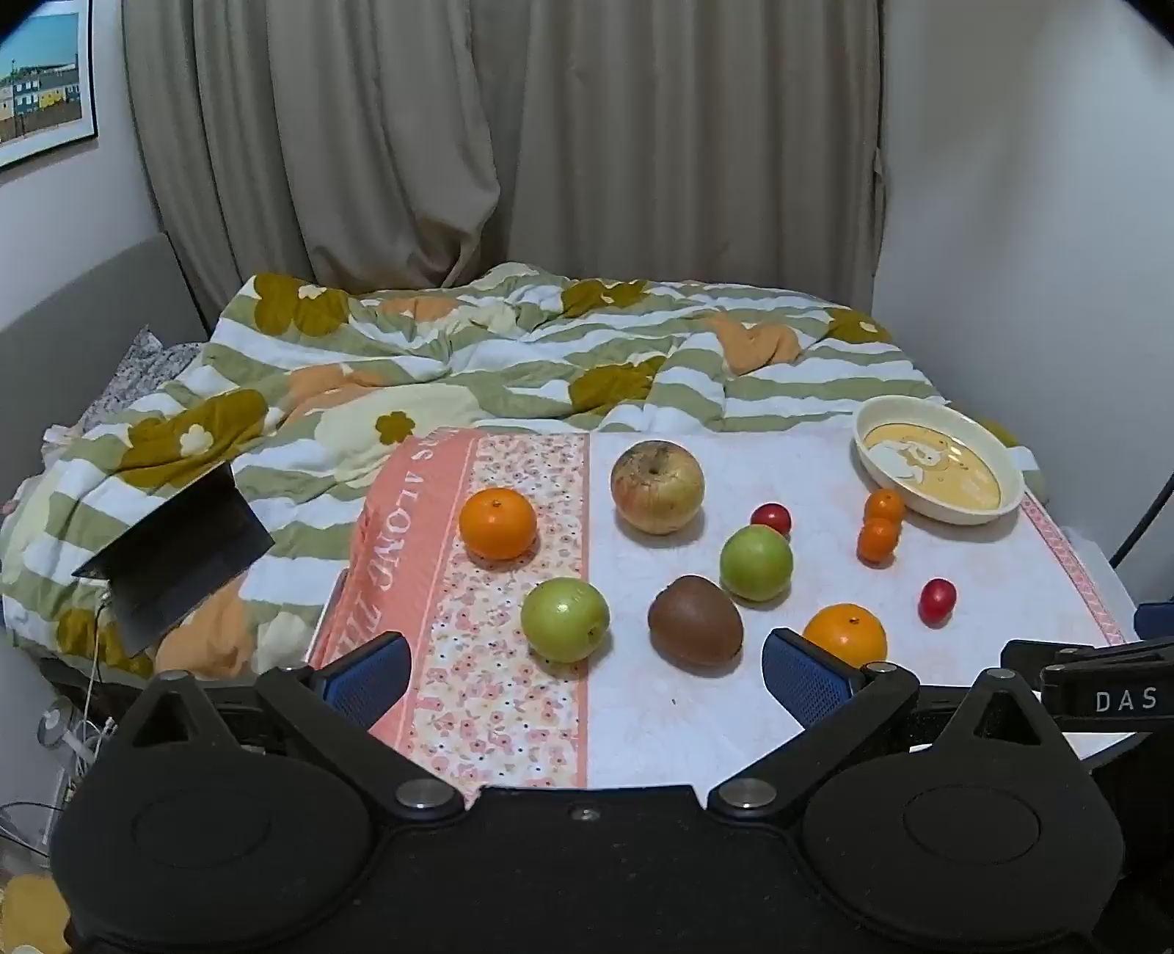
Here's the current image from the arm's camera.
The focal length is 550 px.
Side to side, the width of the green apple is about 0.054 m.
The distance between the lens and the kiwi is 0.327 m.
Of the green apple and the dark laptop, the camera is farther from the dark laptop.
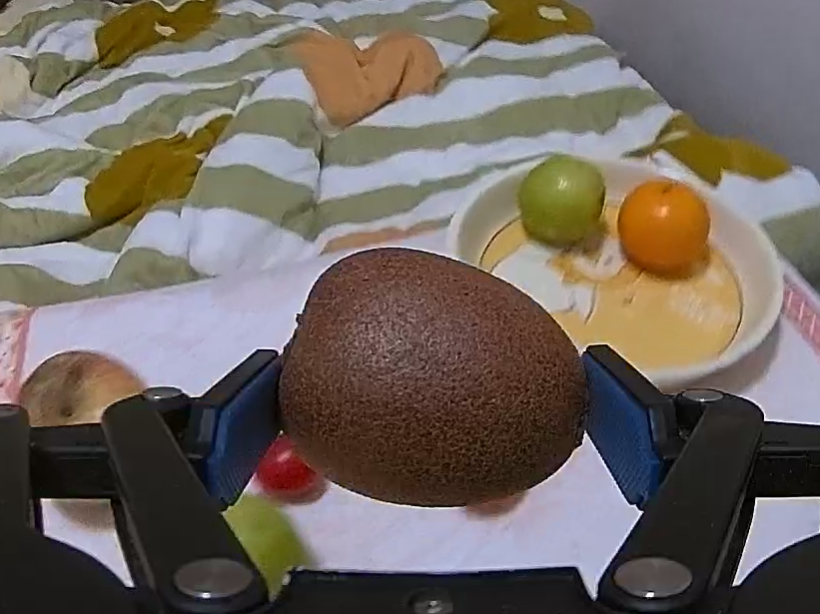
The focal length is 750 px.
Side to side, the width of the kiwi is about 0.059 m.
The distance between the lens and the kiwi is 0.129 m.
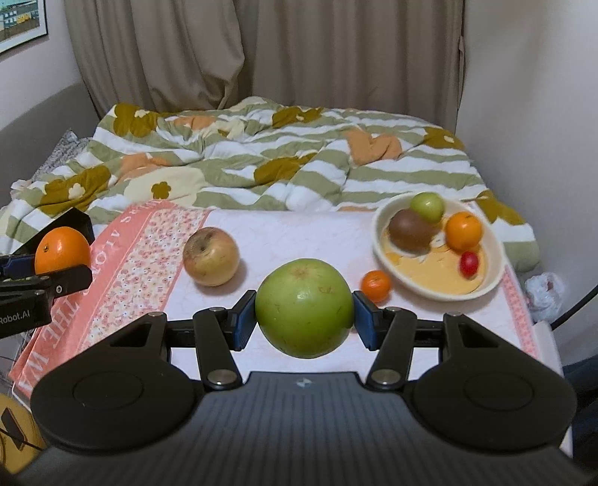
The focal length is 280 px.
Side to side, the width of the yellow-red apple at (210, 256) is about 0.068 m.
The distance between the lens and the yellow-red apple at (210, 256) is 0.303 m.
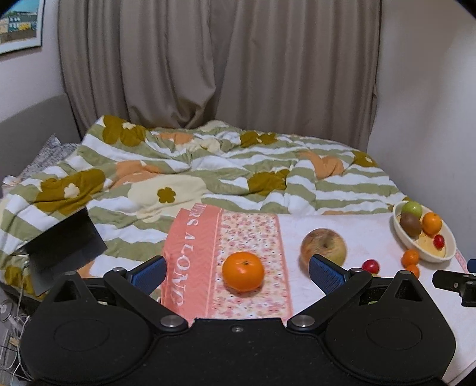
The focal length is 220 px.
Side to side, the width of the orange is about 0.059 m.
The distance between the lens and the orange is 0.282 m.
